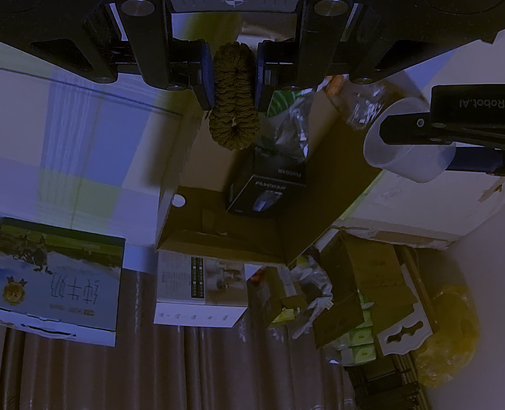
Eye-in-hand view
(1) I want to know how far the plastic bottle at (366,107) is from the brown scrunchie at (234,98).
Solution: Around 272 mm.
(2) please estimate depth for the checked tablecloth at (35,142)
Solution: Around 421 mm.
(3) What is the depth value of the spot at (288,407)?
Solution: Around 1491 mm.
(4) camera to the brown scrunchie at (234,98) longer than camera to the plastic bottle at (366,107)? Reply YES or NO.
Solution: NO.
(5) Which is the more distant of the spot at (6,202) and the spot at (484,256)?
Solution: The spot at (484,256).
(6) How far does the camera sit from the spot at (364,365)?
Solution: Around 1750 mm.
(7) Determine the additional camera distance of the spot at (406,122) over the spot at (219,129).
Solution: Around 22 mm.
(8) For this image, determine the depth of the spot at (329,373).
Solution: Around 1745 mm.
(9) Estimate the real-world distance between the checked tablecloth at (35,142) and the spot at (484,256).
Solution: Around 1795 mm.
